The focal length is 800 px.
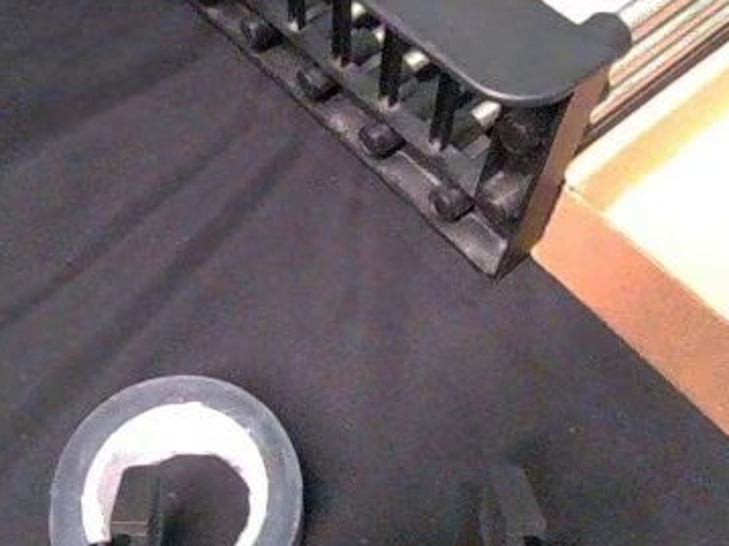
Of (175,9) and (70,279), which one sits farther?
(175,9)

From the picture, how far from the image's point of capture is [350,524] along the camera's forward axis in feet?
0.667

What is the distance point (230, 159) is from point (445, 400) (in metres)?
0.106

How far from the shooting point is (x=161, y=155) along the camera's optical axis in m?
0.261

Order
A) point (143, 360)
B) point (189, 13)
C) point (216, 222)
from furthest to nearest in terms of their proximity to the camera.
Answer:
point (189, 13), point (216, 222), point (143, 360)

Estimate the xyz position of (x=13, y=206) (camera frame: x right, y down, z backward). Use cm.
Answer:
(-11.4, -2.2, -24.9)

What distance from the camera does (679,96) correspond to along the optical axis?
0.224 meters

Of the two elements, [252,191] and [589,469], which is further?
[252,191]

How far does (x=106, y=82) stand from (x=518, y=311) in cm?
16.3

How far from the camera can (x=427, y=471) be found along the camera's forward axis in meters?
0.211

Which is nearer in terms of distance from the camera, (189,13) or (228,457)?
(228,457)

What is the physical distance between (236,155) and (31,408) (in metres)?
0.103

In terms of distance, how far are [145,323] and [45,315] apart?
0.100 feet

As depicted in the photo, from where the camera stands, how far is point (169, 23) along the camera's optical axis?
0.292m

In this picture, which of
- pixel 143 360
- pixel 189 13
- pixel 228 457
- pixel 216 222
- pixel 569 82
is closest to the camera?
pixel 569 82

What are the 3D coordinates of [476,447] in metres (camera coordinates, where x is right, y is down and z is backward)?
(0.029, 0.046, -0.214)

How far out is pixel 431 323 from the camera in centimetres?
23.2

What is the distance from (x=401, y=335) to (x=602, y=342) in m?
0.056

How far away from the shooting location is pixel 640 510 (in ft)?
0.682

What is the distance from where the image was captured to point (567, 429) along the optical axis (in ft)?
0.715

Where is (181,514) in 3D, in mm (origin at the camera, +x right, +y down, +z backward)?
(-46, 61, -200)

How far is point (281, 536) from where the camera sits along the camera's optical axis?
6.98 inches

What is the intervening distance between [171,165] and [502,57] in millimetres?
129
